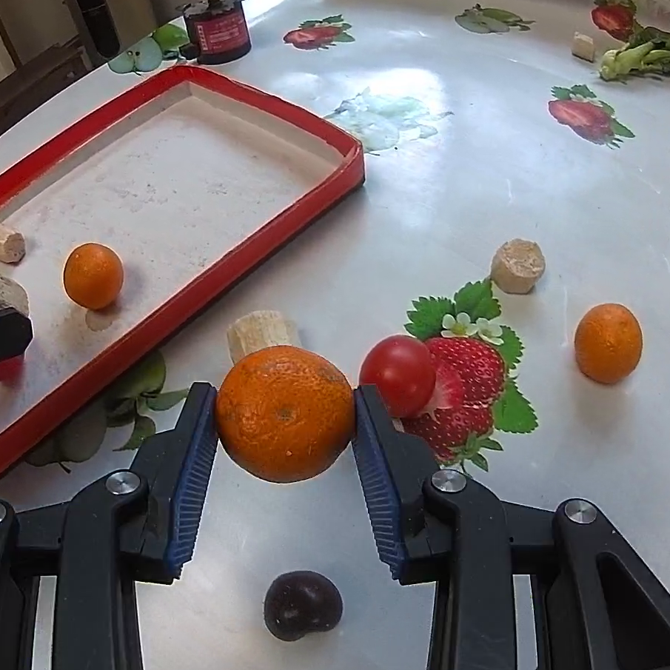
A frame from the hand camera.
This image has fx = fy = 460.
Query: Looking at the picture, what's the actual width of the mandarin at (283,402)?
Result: 34 mm.
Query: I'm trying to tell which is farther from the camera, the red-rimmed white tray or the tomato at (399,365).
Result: The red-rimmed white tray.
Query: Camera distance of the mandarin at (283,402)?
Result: 104 mm.
